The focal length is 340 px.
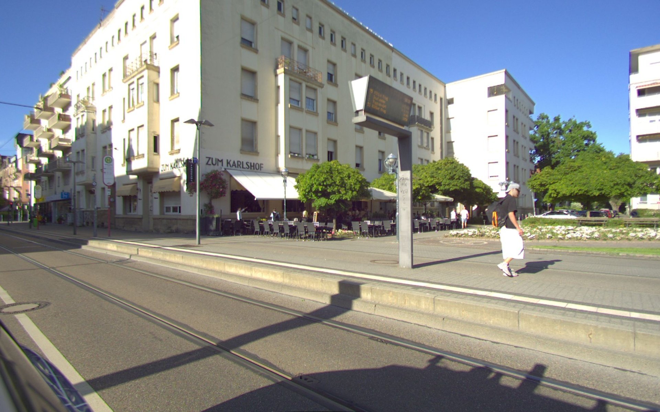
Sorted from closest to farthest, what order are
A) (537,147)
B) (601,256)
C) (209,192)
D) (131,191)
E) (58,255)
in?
(601,256), (58,255), (209,192), (131,191), (537,147)

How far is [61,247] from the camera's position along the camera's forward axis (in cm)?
1559

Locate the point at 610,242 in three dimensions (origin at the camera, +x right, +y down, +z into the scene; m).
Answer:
(11.44, 1.47, 13.72)

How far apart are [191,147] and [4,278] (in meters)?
13.7

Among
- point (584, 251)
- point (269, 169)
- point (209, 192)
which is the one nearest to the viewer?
point (584, 251)

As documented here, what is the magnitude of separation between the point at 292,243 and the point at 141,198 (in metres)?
16.4

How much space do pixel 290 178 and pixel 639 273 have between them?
20167 millimetres

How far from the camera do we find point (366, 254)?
32.8 ft

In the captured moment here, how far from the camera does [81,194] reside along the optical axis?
35854 millimetres

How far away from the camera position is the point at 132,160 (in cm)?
2437

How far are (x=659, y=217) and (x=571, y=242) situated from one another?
25.1 meters

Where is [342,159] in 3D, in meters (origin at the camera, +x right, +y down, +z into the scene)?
(1.59, -3.86, 30.15)

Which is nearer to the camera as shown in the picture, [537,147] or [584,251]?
[584,251]

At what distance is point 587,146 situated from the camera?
69661 millimetres

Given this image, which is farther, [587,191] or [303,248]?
[587,191]

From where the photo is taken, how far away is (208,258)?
28.3 feet

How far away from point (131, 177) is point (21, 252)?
13.7 m

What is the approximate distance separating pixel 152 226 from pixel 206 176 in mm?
8694

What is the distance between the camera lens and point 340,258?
905 centimetres

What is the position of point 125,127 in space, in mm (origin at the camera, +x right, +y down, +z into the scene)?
(-14811, -5590, 25511)

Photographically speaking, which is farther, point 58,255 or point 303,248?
point 58,255

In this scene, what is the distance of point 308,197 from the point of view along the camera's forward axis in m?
19.2

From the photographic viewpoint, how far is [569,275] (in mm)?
6464
